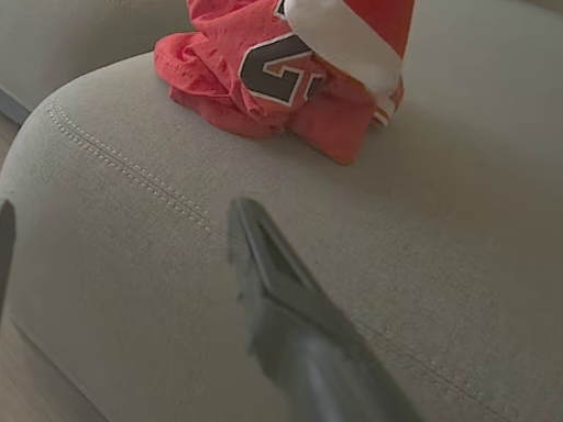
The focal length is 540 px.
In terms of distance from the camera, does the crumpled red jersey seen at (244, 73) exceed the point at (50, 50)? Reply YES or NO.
NO

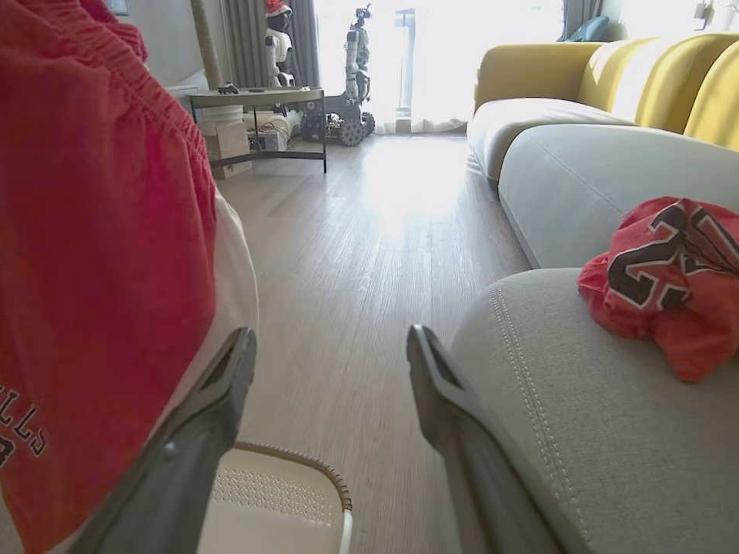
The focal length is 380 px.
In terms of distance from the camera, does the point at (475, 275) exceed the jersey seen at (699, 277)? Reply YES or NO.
YES

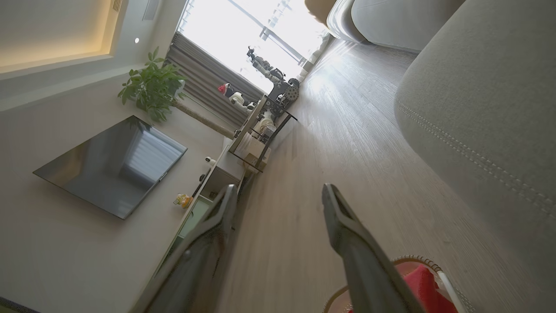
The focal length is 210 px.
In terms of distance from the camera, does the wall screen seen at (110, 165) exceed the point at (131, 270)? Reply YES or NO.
YES

